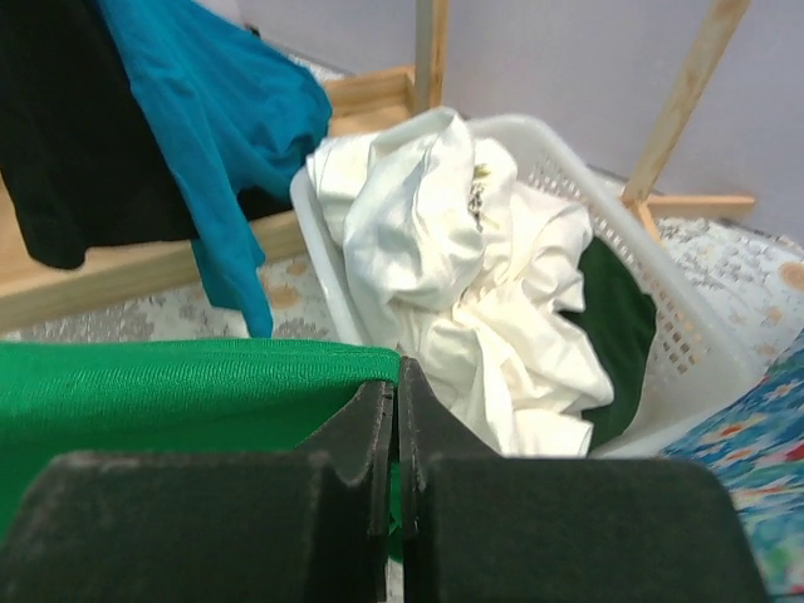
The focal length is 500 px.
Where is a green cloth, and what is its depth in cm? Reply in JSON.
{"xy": [618, 319], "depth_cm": 39.1}
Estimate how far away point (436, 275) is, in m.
0.322
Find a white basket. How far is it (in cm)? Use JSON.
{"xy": [701, 369], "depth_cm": 36.9}
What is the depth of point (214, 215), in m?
0.303
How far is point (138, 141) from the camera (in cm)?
26.1
